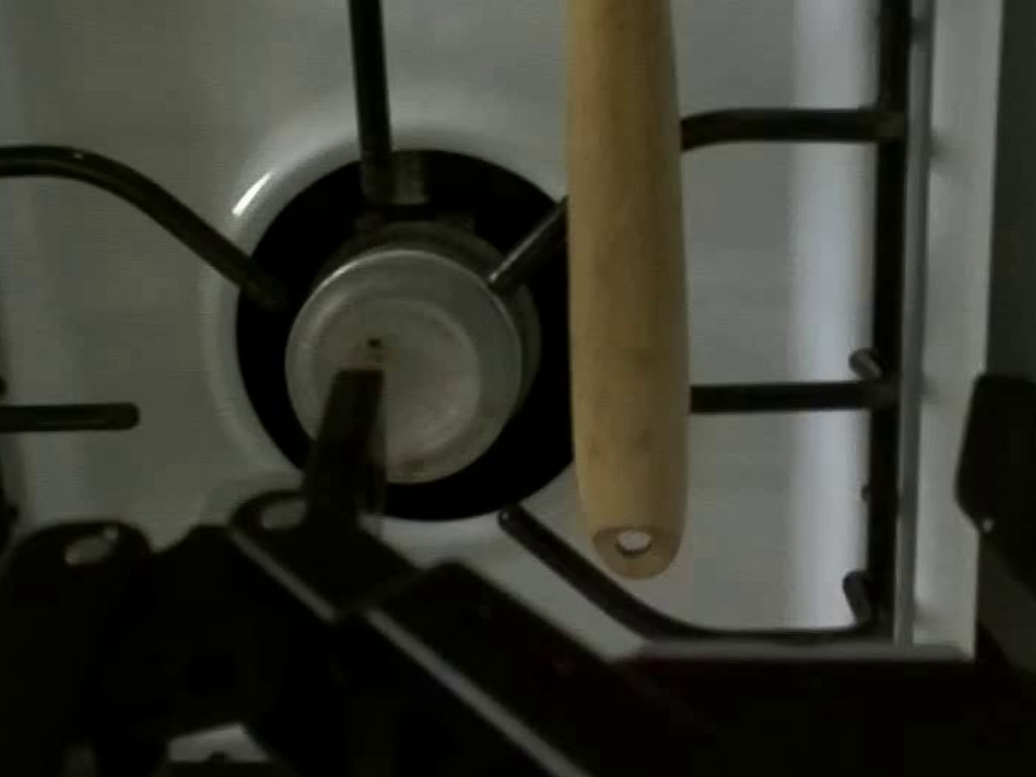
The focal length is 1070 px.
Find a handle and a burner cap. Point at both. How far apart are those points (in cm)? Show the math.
Handle: pixel (624, 122), depth ≈ 20.3 cm
Burner cap: pixel (403, 312), depth ≈ 27.0 cm
Gap across the image ≈ 5.9 cm
Depth gap = 27.0 − 20.3 = 6.7 cm
Total distance = √(gap across the image² + depth gap²) = √(5.9² + 6.7²) = 8.9 cm
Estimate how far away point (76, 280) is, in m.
0.288
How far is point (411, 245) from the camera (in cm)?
27.5
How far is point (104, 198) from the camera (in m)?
0.283
